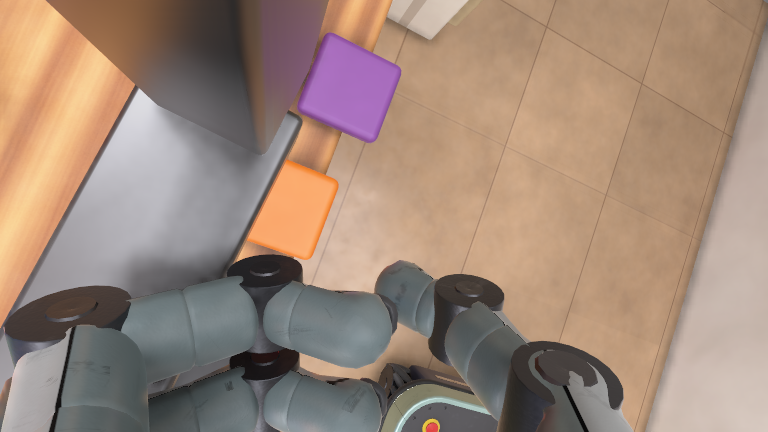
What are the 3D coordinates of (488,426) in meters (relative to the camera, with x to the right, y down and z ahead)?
(0.280, 0.564, 1.090)

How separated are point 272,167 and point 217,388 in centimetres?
5.5

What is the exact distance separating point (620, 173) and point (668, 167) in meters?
0.232

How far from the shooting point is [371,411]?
3.45 inches

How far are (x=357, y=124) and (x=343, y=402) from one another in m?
0.363

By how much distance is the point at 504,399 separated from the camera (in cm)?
8.2

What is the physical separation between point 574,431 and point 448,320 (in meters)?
0.042

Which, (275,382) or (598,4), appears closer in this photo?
(275,382)

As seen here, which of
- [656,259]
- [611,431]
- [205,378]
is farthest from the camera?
[656,259]

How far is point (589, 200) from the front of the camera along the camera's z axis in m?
1.474

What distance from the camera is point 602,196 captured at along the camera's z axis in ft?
4.886

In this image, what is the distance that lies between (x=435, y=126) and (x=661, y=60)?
0.978 metres

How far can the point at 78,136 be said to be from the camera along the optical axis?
37.5 centimetres

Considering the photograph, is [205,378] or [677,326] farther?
[677,326]

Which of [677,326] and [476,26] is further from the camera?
[677,326]

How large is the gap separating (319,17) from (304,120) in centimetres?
36.8

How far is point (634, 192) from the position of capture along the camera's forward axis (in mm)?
1529

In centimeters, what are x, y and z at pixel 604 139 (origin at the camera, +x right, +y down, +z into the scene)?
(80.6, -28.0, 148.8)

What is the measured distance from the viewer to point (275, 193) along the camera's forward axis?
401 millimetres

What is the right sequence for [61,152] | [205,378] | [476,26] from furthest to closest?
[476,26] → [61,152] → [205,378]

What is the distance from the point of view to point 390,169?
126.9 centimetres

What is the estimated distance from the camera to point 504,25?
137.1cm

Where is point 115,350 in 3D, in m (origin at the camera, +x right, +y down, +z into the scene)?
(-0.041, 0.021, 0.063)
